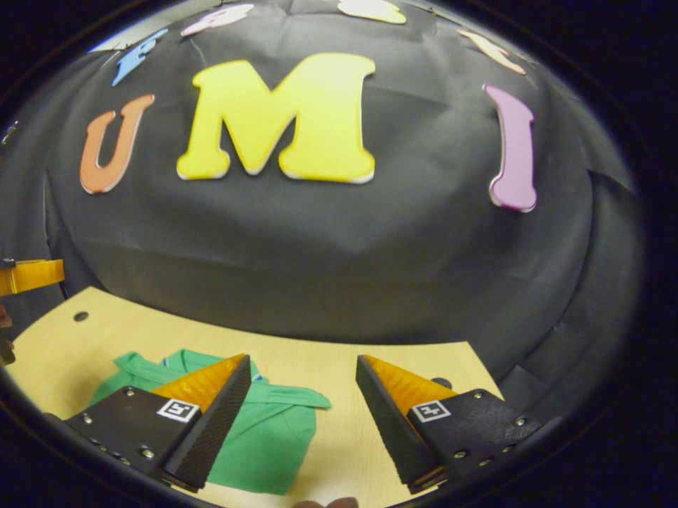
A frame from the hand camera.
**Question:** Depth check: which is nearer the camera, the spot at (x=164, y=164) or the spot at (x=174, y=225)?
**Answer:** The spot at (x=164, y=164).

**Question:** Depth estimate for the spot at (x=280, y=226), please.
**Answer:** About 35.3 centimetres.

**Question:** Give me the depth of the spot at (x=300, y=237).
**Answer:** About 36.4 centimetres.

